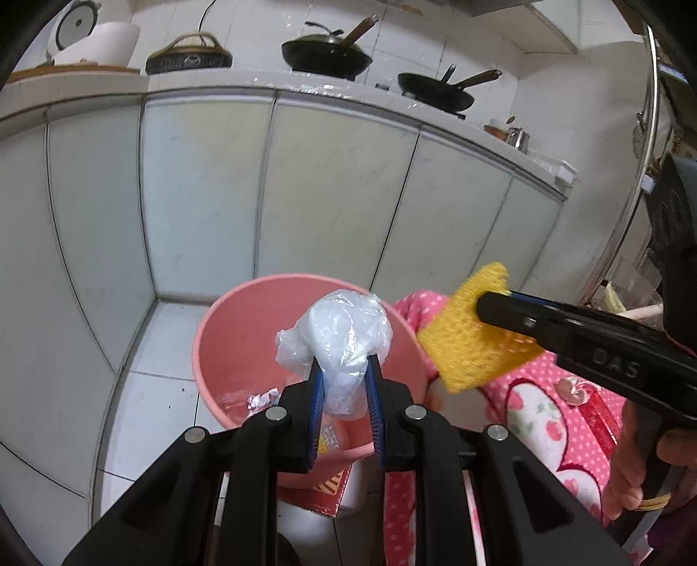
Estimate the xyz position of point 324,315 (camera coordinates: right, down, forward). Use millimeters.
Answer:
(-10, 9, 119)

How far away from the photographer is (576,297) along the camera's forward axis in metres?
0.797

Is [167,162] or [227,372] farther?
[167,162]

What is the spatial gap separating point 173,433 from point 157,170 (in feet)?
2.292

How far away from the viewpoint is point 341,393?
0.111 meters

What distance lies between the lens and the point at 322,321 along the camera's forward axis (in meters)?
0.117

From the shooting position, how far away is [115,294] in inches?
20.23

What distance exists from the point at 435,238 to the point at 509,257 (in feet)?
1.316

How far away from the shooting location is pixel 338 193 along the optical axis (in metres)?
0.712

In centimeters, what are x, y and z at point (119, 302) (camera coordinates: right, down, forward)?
(-61.6, 1.9, 53.9)

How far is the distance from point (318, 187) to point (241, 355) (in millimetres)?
532

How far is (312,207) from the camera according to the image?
0.724m

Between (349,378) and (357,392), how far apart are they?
0.011m

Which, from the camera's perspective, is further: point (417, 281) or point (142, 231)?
point (417, 281)

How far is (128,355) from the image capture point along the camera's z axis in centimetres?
60.9

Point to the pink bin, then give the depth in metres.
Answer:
(227, 330), 0.269 metres

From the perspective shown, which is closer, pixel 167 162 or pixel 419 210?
pixel 167 162

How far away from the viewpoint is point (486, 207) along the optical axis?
80.9cm
